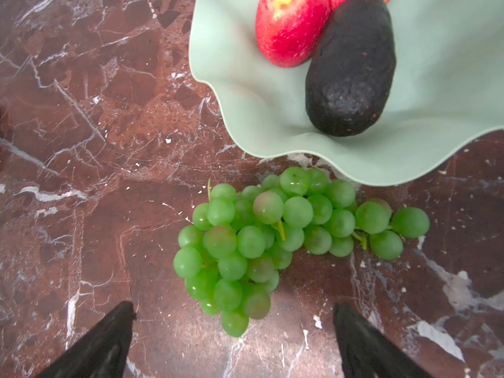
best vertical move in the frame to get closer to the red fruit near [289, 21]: up
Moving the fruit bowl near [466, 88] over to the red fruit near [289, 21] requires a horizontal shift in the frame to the left.
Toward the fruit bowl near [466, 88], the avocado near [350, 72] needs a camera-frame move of 0.074 m right, 0.008 m down and 0.003 m forward.
